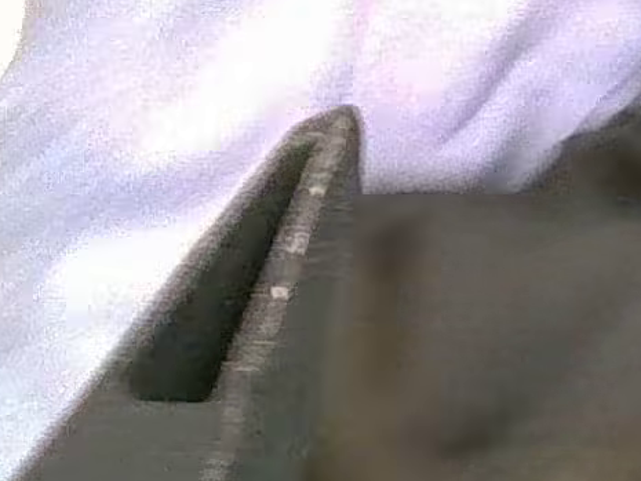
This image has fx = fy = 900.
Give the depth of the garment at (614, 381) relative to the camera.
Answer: 28 cm
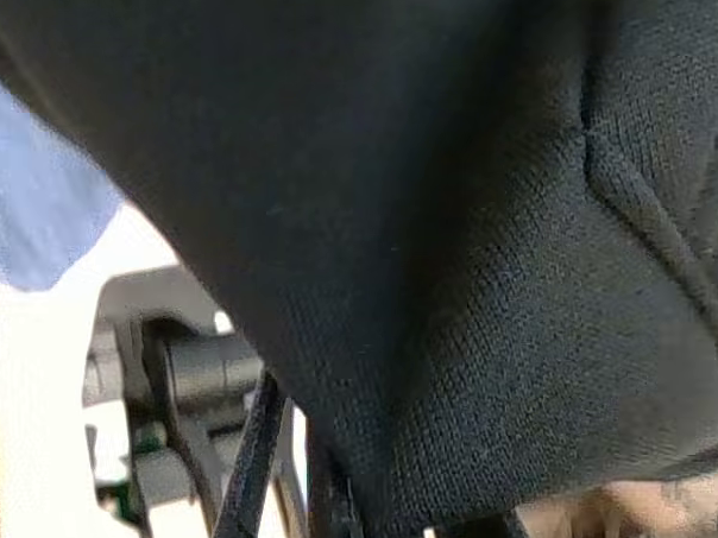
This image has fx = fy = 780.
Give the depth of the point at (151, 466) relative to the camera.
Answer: 78 cm
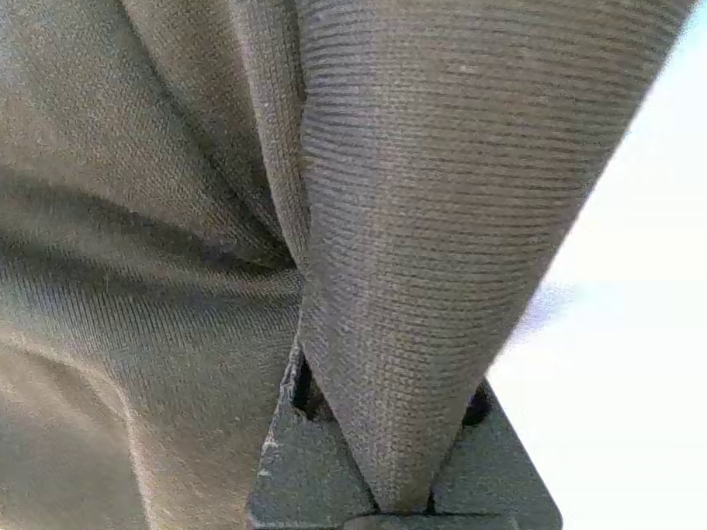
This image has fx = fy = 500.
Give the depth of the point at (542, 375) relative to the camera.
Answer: 16 cm
